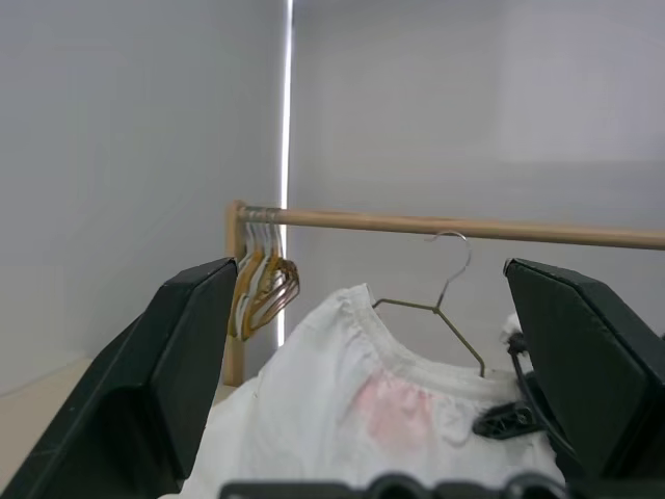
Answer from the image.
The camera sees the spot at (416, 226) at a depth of 699 mm.
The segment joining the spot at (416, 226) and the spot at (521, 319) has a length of 606 mm.
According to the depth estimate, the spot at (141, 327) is 70 mm from the camera.
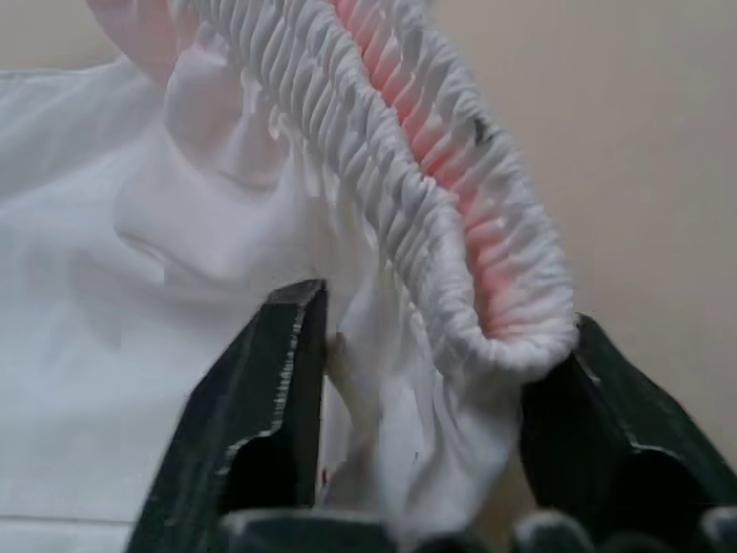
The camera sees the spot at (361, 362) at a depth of 89 mm.
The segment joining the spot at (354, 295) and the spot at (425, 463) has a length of 29 mm.
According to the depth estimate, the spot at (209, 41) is 112 mm from the camera.
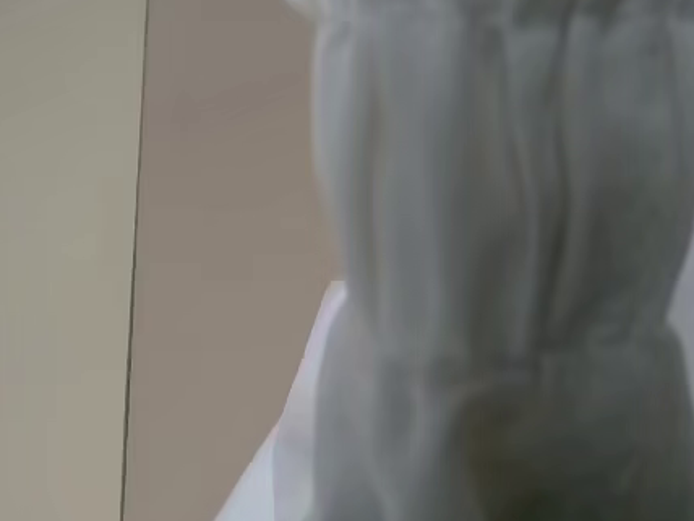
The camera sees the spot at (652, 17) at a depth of 72 mm.
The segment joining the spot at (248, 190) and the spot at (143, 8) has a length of 220 mm.
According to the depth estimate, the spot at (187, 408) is 278 mm from the camera.
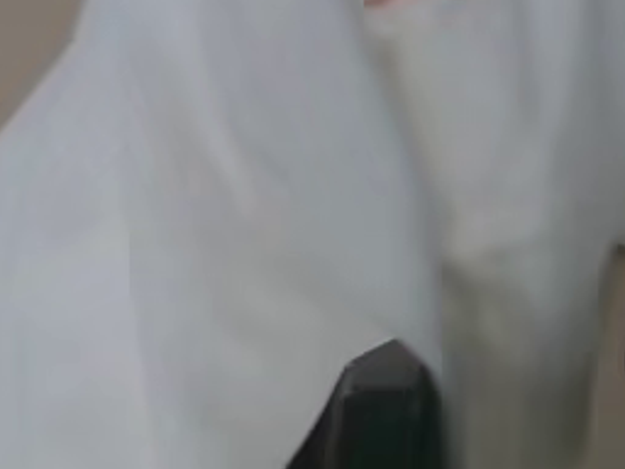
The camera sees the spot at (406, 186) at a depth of 103 mm.
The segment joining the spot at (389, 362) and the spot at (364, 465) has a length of 15 mm.
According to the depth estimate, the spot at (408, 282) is 100 mm from the camera.
